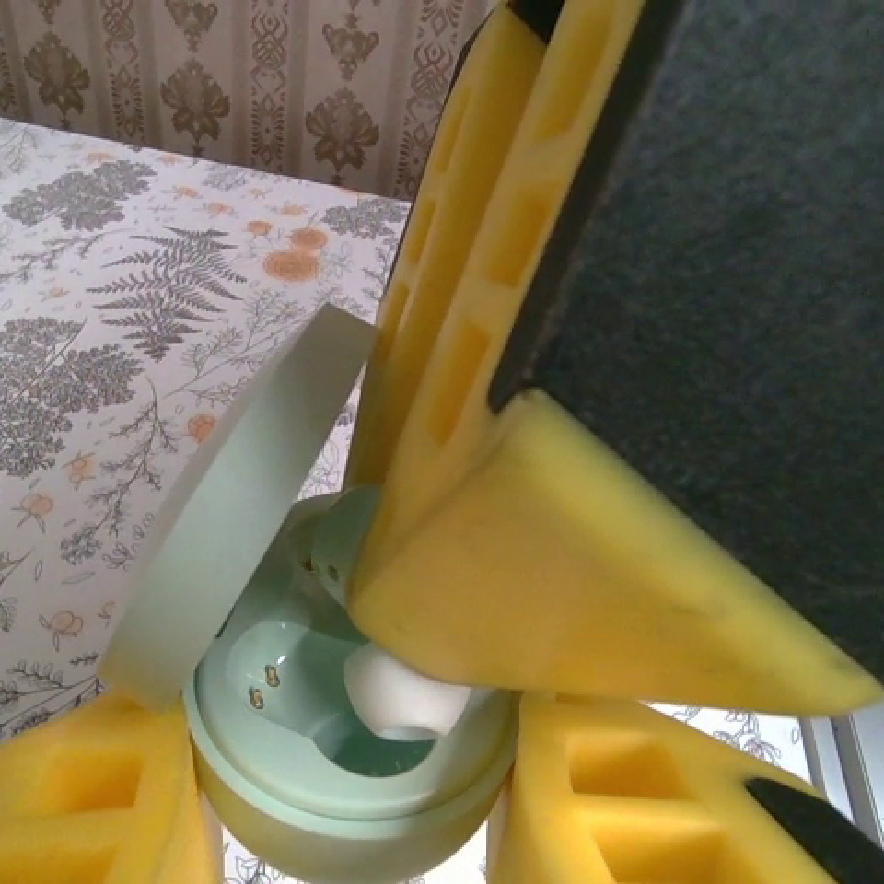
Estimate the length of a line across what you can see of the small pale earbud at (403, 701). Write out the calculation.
True size: about 1.2 cm
Opposite edges: (345, 678), (456, 723)
Size in the image = sqrt((456 - 345)^2 + (723 - 678)^2) = 120 px
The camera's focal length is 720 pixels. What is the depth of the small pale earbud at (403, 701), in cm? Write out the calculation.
Distance from the camera = focal length * true size / size in the image = 720 * 1.2 / 120 = 7.2 cm
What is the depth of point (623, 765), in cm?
6.9
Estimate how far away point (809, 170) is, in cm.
3.6
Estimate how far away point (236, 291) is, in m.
0.48
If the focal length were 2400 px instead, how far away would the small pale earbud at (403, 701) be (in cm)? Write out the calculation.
Distance from the camera = focal length * true size / size in the image = 2400 * 1.2 / 120 = 24.0 cm
